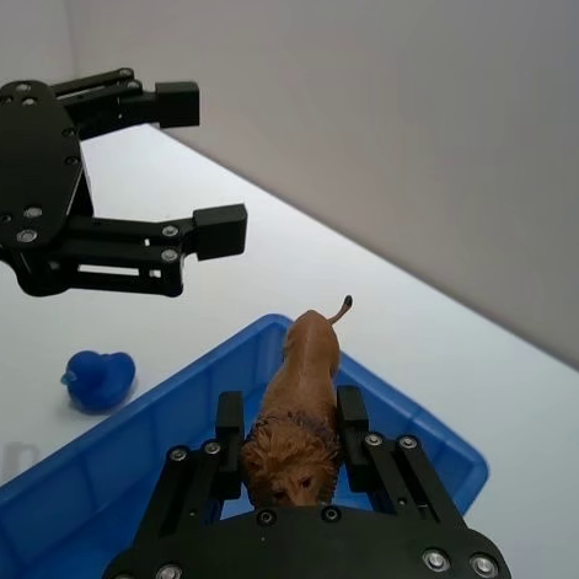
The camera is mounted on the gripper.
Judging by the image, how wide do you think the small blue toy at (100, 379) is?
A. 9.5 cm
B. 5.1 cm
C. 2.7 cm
B
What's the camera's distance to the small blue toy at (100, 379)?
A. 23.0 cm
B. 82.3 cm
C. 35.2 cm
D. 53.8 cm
C
